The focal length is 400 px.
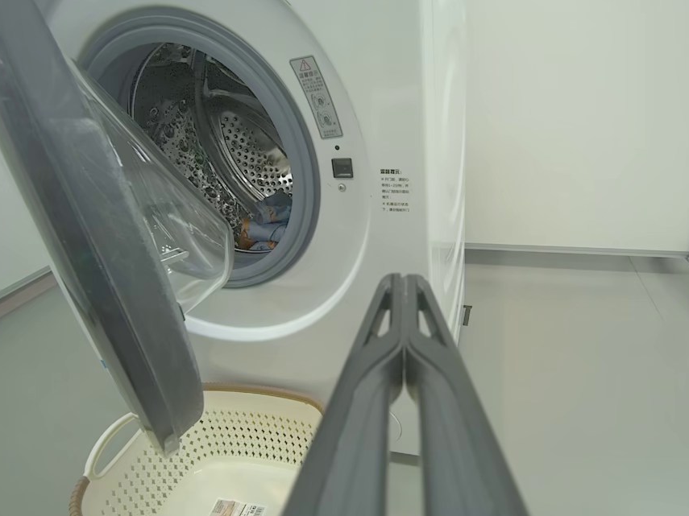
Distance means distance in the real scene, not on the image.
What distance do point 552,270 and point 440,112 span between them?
2.911 feet

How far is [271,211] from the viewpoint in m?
0.66

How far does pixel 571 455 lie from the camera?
1.874 ft

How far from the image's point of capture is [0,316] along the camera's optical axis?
130.8 cm

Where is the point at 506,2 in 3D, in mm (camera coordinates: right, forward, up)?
(364, 892, 577)

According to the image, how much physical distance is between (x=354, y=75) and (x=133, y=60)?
306mm

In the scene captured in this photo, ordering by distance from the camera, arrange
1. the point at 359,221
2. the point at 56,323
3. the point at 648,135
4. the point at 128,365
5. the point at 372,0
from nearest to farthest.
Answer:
1. the point at 128,365
2. the point at 372,0
3. the point at 359,221
4. the point at 648,135
5. the point at 56,323

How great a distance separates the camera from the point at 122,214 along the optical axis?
0.754 feet

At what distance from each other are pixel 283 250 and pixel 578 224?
90.6cm

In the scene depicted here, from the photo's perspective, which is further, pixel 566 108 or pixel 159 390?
pixel 566 108

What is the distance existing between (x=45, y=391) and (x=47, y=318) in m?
0.42

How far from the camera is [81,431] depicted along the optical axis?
2.520ft

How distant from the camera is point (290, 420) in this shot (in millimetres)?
598

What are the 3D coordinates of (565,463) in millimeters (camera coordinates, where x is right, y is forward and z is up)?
(341, 563, -319)

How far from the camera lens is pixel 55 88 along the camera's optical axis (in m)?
0.21

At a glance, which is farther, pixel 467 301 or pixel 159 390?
pixel 467 301

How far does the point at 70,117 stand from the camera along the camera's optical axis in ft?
0.70

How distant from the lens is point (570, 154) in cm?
97.6

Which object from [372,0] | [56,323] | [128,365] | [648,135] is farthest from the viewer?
[56,323]

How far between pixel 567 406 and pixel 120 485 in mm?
715

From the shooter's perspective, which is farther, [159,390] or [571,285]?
[571,285]

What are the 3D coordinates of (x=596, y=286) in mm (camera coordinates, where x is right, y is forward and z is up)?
(696, 1028, -77)

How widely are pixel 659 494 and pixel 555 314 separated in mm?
488
